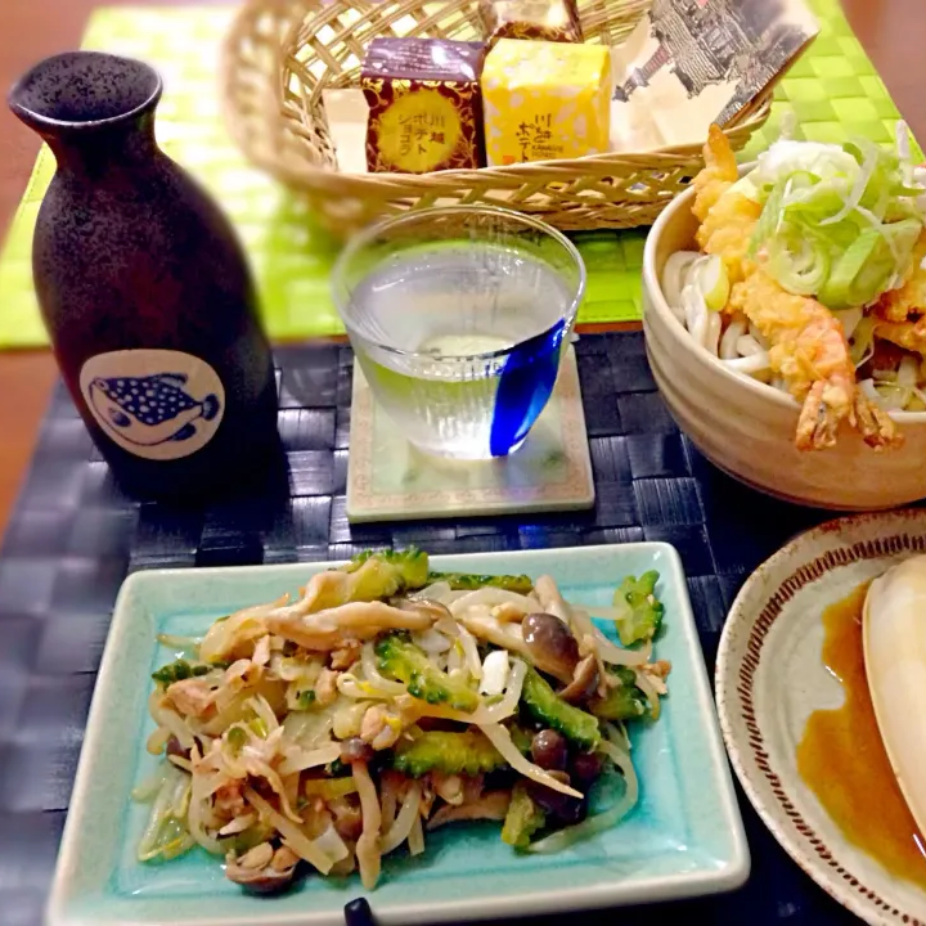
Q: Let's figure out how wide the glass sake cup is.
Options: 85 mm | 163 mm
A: 85 mm
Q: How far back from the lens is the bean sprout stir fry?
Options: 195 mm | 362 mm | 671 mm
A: 362 mm
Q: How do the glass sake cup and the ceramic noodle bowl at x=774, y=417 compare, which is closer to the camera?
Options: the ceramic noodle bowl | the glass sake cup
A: the ceramic noodle bowl
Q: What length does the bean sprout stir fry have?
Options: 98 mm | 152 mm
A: 152 mm
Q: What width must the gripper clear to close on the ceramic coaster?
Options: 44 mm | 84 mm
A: 84 mm
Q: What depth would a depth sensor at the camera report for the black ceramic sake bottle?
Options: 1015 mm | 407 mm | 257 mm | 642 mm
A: 407 mm
